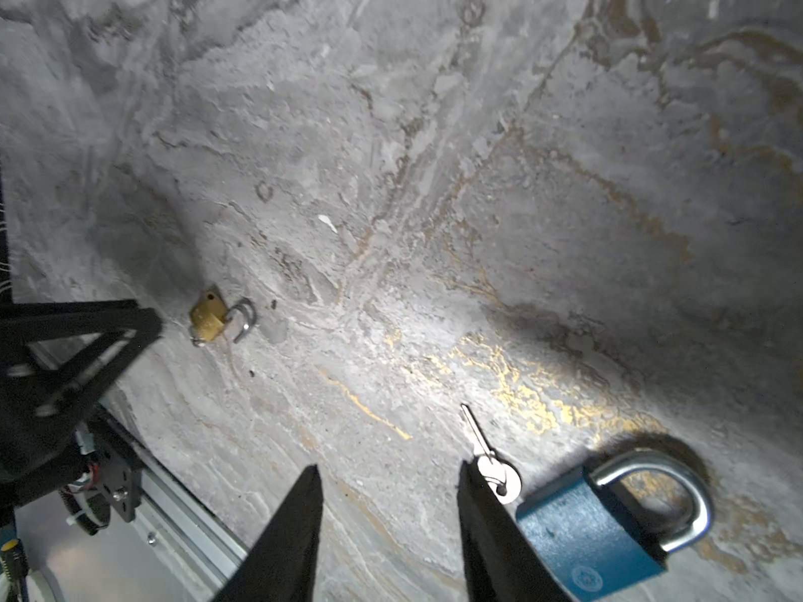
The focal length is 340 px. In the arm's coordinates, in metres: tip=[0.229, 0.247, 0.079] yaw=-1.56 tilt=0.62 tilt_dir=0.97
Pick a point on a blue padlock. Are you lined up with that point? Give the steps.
Blue padlock: pixel (597, 532)
Where the gripper would land if lowered vertically: (463, 391)
Gap right in the image ≈ 0.056 m
Gap up in the image ≈ -0.034 m
Image right, in the arm's axes = (cos(yaw), sin(yaw)) = (cos(-1.56), sin(-1.56)) = (0.011, -1.000)
Image up, in the arm's axes = (-sin(yaw), cos(yaw)) = (1.000, 0.011)
Move = gap right × image right + gap up × image up = 0.056 × (0.011, -1.000) + (-0.034) × (1.000, 0.011) = (-0.033, -0.056) m
Target = tip + move = (0.229, 0.247) + (-0.033, -0.056) = (0.196, 0.191) m
Distance to move = √((-0.033)² + (-0.056)²) = 0.065 m
Lined up (within 0.02 m)? 0.065 ≥ 0.02, so no
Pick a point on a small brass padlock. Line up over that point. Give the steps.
Small brass padlock: pixel (209, 317)
Where the gripper would land if lowered vertically: (463, 391)
Gap right in the image ≈ -0.171 m
Gap up in the image ≈ 0.018 m
Image right, in the arm's axes = (cos(yaw), sin(yaw)) = (cos(-1.56), sin(-1.56)) = (0.011, -1.000)
Image up, in the arm's axes = (-sin(yaw), cos(yaw)) = (1.000, 0.011)
Move = gap right × image right + gap up × image up = -0.171 × (0.011, -1.000) + 0.018 × (1.000, 0.011) = (0.016, 0.171) m
Target = tip + move = (0.229, 0.247) + (0.016, 0.171) = (0.245, 0.418) m
Distance to move = √(0.016² + 0.171²) = 0.172 m
Already lined up (within 0.02 m)? 0.172 ≥ 0.02, so no
